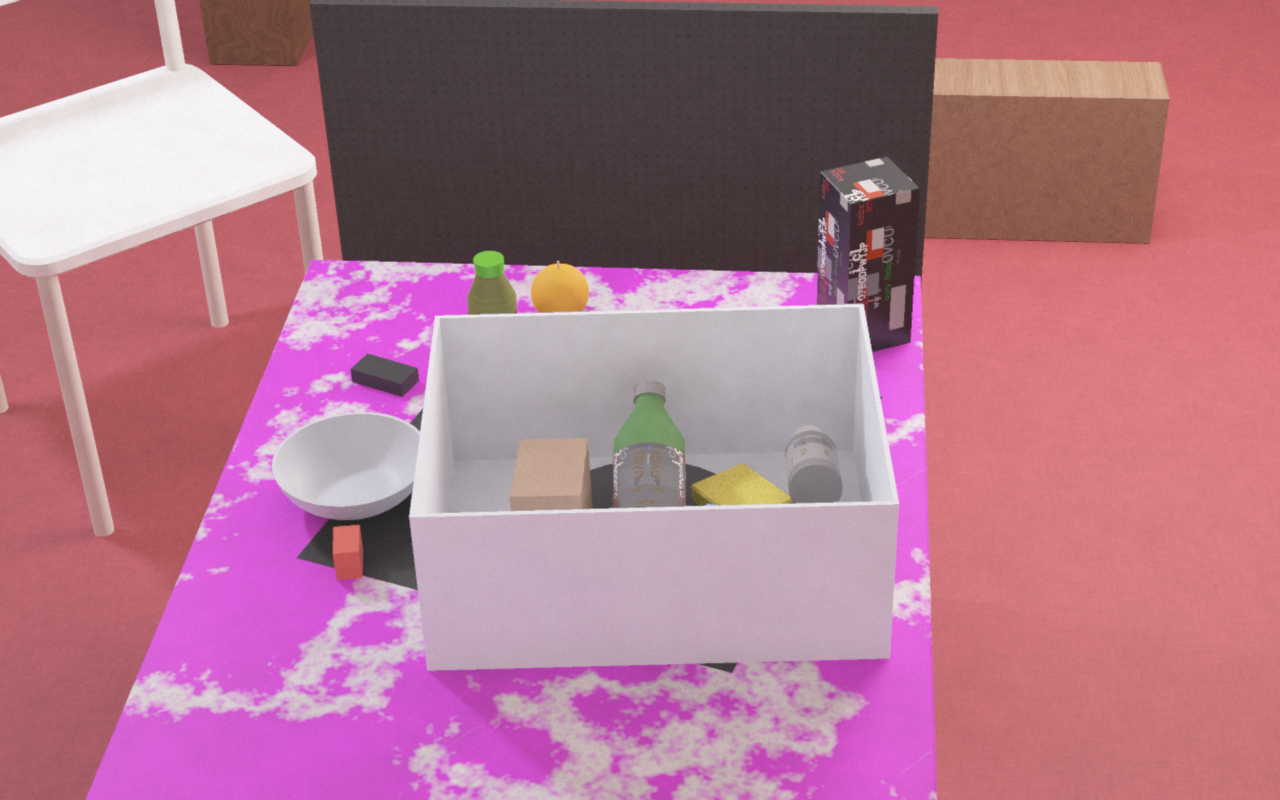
What's the z-distance of the bottle at <812, 467> from the camera, in m? Reply in plain English.

Roughly 1.84 m from the viewpoint.

Distance of the block at <384, 375> from the lens, in m? Reply in plain English.

About 2.13 m.

Distance, the box at <870, 246> to the bottle at <812, 467>, in m? Reply in plain English.

I get 0.34 m.

what depth is the bowl at <348, 465> at
Measure in m. Reply in plain English.

About 2.03 m from the camera.

How far is it from the bowl at <348, 465> over to the block at <384, 375>, in m? Reply in plain English.

Just about 0.14 m.

camera to point <723, 333> distance pls
Measure in m. Reply in plain English.

It's roughly 1.95 m from the lens.

distance point <723, 333> and point <514, 531>
Measure in m. Reply in plain English.

0.35 m

